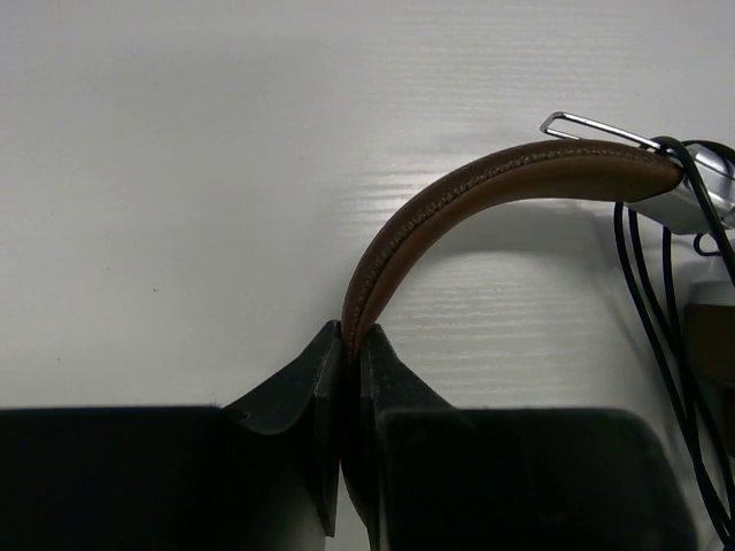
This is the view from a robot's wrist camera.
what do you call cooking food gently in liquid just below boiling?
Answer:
simmering
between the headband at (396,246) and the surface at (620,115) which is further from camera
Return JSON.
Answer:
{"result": "surface at (620,115)"}
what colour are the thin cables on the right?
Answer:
black
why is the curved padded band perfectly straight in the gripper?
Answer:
it isn't straight, it bends in a clear arc from the gripper up to the right.
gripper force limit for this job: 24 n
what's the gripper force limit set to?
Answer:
the gripper force limit is 24 n.
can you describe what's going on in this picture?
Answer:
a dark two-fingered gripper is closed around a brown, stitched, curved band over a pale surface. the band leads to some shiny metal parts at the right, where several thin cables hang down.
